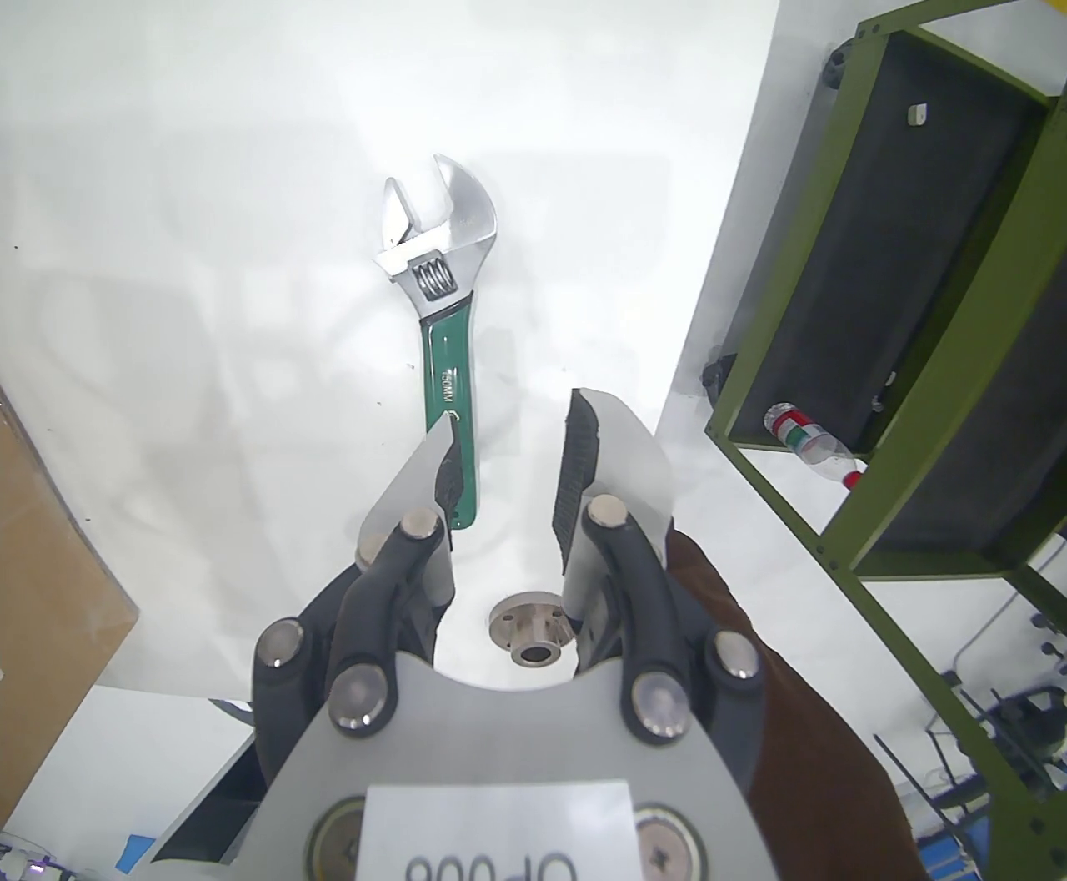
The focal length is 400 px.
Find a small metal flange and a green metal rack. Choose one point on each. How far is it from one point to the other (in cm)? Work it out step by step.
Small metal flange: at (535, 629), depth ≈ 23.1 cm
Green metal rack: at (832, 276), depth ≈ 62.6 cm
Gap in the image plane ≈ 64.1 cm
Depth gap = 62.6 - 23.1 = 39.5 cm
Total distance = √(gap in the image plane² + depth gap²) = √(64.1² + 39.5²) = 75.3 cm
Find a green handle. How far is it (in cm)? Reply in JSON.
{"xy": [449, 334], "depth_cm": 14.6}
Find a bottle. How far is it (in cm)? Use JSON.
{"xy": [812, 437], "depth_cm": 66.3}
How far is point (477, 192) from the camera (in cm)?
12.5
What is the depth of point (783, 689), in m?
0.495
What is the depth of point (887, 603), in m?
1.350
